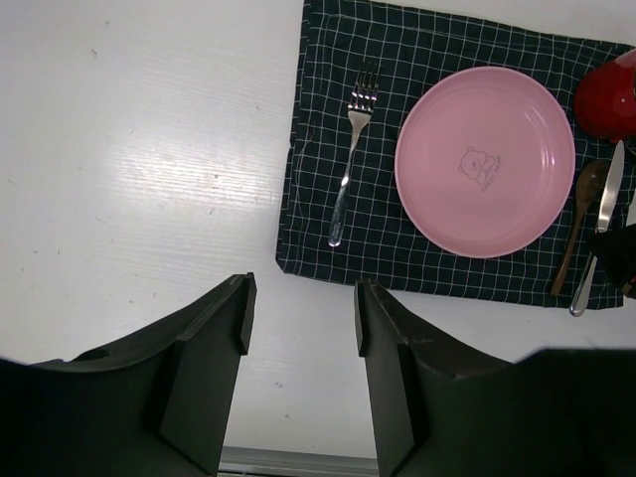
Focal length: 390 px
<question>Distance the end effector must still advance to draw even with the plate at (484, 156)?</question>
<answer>Roughly 266 millimetres.</answer>
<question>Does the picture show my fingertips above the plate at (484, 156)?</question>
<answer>No.</answer>
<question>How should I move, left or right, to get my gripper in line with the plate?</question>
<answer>Right.</answer>
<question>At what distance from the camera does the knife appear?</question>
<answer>Roughly 431 millimetres.</answer>
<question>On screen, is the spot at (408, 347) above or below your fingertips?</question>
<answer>Below.</answer>
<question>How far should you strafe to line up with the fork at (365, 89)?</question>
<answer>Right 52 millimetres.</answer>
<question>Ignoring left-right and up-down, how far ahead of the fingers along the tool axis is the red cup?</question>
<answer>Roughly 278 millimetres.</answer>
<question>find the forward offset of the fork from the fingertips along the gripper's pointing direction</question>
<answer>Roughly 299 millimetres.</answer>
